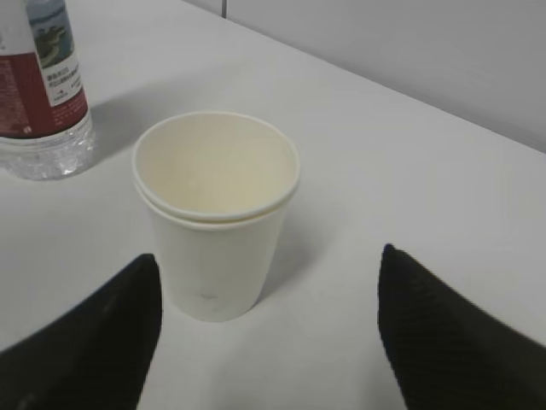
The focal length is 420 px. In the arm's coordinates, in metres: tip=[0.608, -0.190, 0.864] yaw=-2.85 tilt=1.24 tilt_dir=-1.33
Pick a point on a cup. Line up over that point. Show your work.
Cup: at (217, 222)
Where the gripper would land: (236, 401)
Gap right in the picture ≈ -0.017 m
Gap up in the picture ≈ 0.038 m
Picture right, in the arm's axes = (cos(yaw), sin(yaw)) = (cos(-2.85), sin(-2.85)) = (-0.958, -0.287)
Picture up, in the arm's axes = (-sin(yaw), cos(yaw)) = (0.287, -0.958)
Move = gap right × picture right + gap up × picture up = -0.017 × (-0.958, -0.287) + 0.038 × (0.287, -0.958) = (0.027, -0.032) m
Goal = tip + move = (0.608, -0.190) + (0.027, -0.032) = (0.635, -0.222) m
Length of the move = √(0.027² + (-0.032)²) = 0.042 m
Lined up before moving (within 0.02 m)? 0.042 ≥ 0.02, so no
